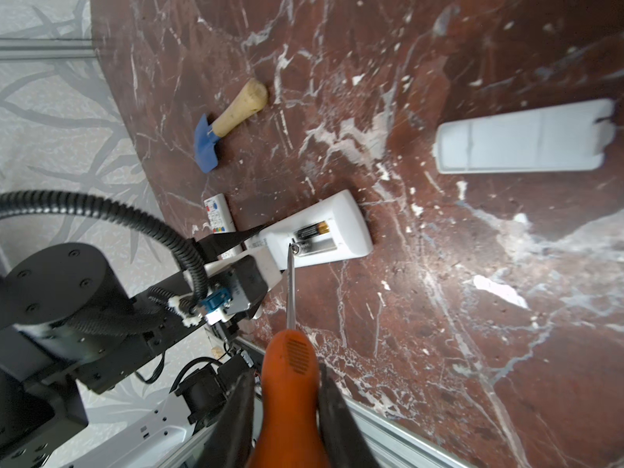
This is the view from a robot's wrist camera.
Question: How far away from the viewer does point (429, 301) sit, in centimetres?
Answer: Depth: 19.8 centimetres.

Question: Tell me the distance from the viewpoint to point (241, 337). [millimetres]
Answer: Looks like 551 millimetres.

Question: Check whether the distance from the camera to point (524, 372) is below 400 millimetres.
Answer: yes

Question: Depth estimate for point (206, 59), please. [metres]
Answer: That's 0.281 metres.

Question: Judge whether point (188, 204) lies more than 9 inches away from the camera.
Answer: yes

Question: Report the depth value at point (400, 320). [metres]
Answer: The depth is 0.224 metres.

